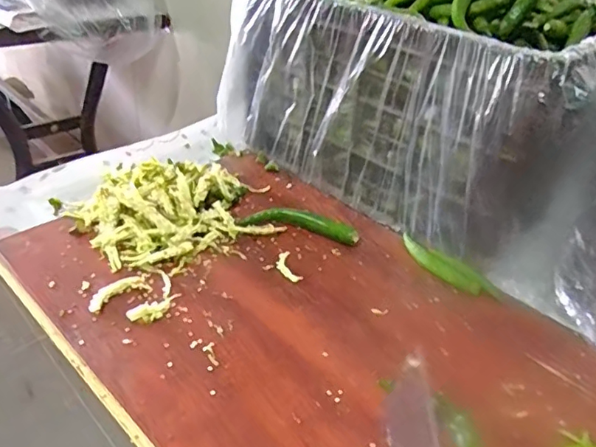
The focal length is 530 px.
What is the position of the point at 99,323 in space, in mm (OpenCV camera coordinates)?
(-194, 98, 521)

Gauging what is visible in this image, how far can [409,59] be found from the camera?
576 millimetres

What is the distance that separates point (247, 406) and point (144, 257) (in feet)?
0.74

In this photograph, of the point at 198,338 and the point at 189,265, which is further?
the point at 189,265

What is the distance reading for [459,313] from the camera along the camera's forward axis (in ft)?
1.88

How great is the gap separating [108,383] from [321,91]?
42.5cm

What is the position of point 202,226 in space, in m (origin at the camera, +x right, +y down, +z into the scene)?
(-0.117, 0.003, 0.651)

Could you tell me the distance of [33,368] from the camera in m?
1.29

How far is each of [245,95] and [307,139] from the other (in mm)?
124

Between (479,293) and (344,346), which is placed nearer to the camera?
(344,346)

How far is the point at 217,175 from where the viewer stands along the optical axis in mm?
721

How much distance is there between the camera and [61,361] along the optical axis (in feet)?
4.30

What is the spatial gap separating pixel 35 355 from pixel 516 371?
118.0 cm

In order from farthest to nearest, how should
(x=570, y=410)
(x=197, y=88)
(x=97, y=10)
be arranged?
(x=197, y=88) → (x=97, y=10) → (x=570, y=410)

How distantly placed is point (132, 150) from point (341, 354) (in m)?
0.47

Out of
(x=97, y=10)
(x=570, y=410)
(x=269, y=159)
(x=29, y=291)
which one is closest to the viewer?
(x=570, y=410)

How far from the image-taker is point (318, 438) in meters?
0.44

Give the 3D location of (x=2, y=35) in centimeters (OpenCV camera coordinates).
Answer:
(-66.8, -42.6, 120.0)

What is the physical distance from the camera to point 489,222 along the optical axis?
1.972ft

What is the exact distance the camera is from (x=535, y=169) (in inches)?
21.84

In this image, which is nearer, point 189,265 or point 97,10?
point 189,265

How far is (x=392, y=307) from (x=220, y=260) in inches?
7.95

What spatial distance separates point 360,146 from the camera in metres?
0.68
